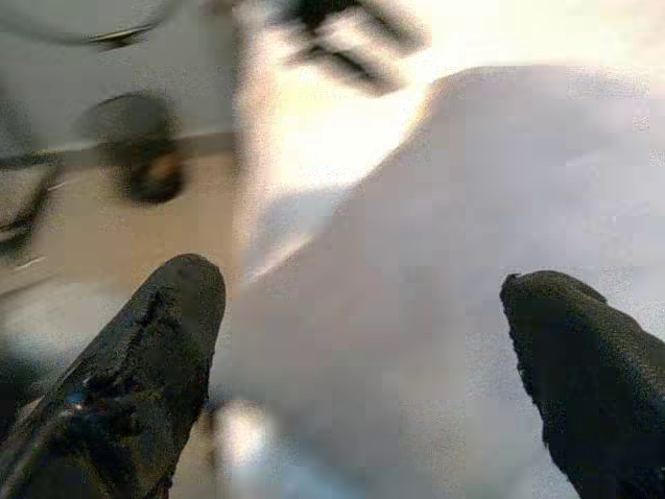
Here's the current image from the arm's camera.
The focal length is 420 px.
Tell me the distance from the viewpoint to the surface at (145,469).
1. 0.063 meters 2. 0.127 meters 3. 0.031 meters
1
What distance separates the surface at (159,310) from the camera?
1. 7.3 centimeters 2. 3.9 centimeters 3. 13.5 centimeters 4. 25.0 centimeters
1
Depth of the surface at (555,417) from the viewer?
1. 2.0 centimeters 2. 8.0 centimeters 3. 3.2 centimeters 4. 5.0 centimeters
2
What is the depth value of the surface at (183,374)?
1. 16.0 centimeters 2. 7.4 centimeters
2
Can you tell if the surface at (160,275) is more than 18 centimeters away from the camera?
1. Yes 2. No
2
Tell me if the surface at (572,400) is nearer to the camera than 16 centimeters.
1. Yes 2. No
1
